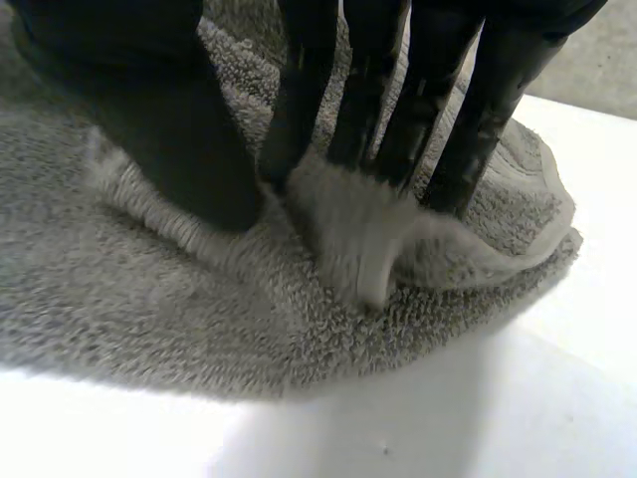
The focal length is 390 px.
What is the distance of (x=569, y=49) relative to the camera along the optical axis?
53.5cm

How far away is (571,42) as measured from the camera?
0.53 m

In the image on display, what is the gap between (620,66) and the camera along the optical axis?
50.9 cm

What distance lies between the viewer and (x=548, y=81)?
563mm

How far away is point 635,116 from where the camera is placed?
517mm

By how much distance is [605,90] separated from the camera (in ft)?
1.73

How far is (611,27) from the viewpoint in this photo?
1.644 ft

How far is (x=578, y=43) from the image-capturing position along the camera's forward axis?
1.730ft
